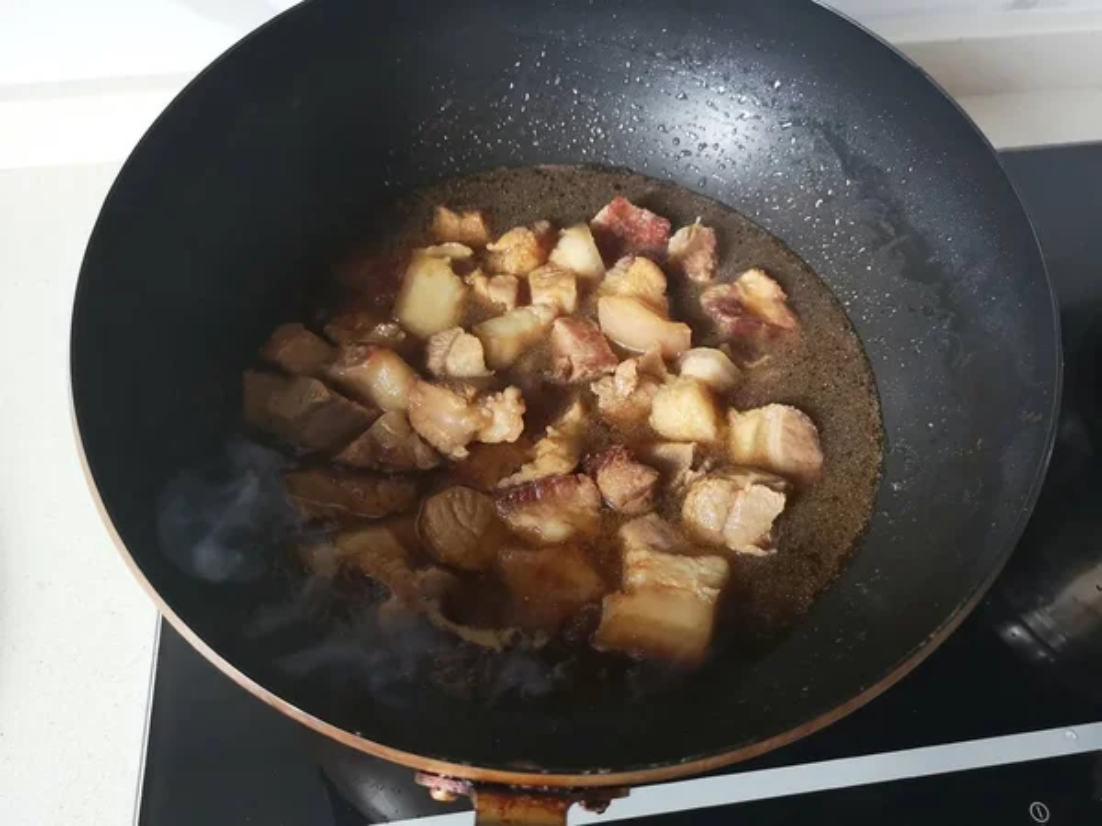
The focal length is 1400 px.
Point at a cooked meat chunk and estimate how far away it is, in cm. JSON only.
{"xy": [302, 412], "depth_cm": 43.5}
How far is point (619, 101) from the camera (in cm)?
49.2
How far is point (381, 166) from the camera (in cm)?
48.4
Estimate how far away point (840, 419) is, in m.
0.45
